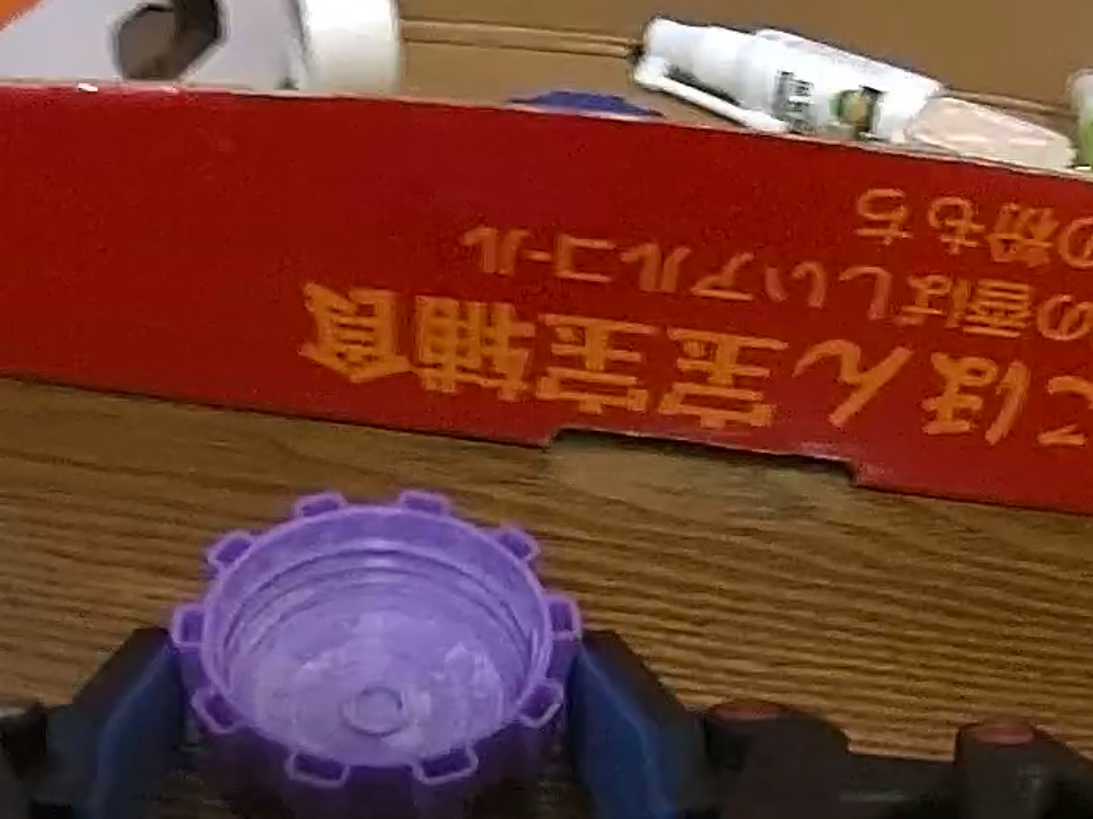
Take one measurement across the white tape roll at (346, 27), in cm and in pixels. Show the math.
True size ≈ 3.1 cm
Edges: (291, 32), (400, 32)
Size in pixels = 400 − 291 = 109 px
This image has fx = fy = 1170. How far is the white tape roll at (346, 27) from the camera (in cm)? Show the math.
Distance from the camera = focal length × true size ÷ size in pixels = 1170 × 3.1 ÷ 109 = 33.3 cm
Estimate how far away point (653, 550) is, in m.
0.200
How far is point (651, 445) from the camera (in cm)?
22.1
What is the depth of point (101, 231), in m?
0.214
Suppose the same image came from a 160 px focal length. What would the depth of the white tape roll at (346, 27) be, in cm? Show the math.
Distance from the camera = focal length × true size ÷ size in pixels = 160 × 3.1 ÷ 109 = 4.6 cm
